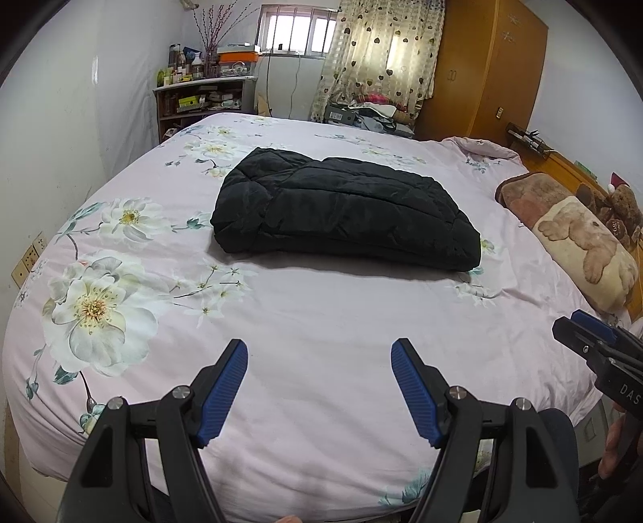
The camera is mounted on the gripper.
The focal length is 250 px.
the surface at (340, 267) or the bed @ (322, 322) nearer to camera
The bed @ (322, 322)

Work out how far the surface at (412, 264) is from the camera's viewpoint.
About 17.1 in

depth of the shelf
About 50.9 in

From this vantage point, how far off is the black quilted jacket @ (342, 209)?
About 14.0 in

